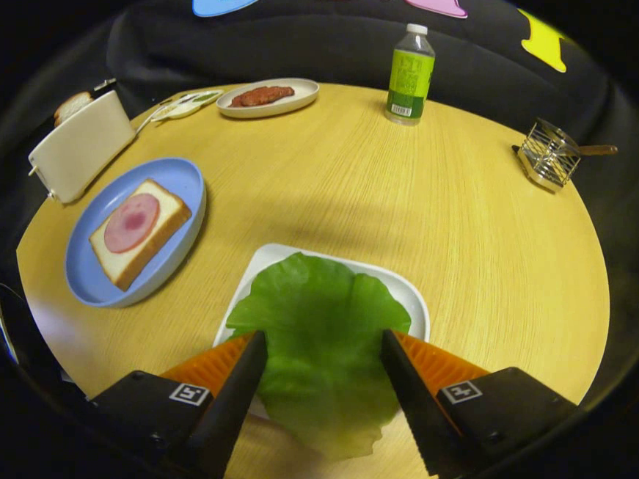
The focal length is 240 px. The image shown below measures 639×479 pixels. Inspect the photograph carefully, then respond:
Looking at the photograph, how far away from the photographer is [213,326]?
0.165m

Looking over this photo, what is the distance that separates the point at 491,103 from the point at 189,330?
2.546 feet

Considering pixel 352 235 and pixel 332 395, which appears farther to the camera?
pixel 352 235

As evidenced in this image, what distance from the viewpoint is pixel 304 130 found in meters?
0.318

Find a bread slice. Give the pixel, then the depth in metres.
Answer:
[154,239], 0.188 metres

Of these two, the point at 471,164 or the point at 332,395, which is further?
the point at 471,164

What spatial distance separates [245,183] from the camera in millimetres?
252

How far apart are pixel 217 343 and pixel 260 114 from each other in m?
0.368

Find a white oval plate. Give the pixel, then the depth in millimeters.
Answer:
(285,105), 331 millimeters

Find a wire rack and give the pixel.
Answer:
(549, 157)

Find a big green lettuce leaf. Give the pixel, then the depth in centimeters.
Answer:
(321, 312), 15.1 centimeters

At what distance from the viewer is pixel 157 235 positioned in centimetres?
19.0

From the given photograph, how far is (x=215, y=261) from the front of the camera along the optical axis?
0.197m

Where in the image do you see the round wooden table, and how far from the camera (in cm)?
[409, 210], 22.7 cm

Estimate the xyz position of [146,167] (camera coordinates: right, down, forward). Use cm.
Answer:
(-21.8, -10.4, 23.2)

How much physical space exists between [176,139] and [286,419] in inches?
18.13

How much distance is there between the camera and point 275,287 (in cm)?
16.0

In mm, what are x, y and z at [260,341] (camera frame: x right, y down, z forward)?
(-36, 70, 129)

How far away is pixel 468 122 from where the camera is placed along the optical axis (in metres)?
0.372

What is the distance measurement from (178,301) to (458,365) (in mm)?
208

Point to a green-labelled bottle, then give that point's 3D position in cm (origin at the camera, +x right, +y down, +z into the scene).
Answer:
[410,75], at (12.6, -26.8, 24.6)

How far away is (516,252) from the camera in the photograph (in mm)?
195

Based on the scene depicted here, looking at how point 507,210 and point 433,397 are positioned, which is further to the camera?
point 507,210
